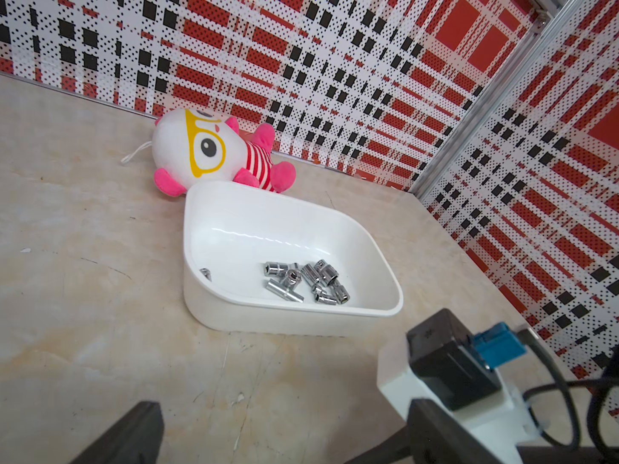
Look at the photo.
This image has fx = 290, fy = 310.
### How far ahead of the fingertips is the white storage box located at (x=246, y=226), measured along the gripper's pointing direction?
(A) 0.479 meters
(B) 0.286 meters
B

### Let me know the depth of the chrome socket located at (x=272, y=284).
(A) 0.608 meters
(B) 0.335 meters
B

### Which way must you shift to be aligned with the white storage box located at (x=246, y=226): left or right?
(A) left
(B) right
A

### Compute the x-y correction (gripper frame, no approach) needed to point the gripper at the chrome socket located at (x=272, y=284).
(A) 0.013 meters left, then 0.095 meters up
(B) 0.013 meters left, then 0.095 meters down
B

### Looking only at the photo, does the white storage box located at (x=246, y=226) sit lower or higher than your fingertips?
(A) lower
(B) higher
B

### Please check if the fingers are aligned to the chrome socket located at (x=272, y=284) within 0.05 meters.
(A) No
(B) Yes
A

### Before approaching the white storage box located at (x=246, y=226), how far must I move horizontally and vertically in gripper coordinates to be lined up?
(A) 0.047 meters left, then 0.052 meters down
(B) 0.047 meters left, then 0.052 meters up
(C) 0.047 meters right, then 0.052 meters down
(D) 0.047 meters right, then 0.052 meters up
A

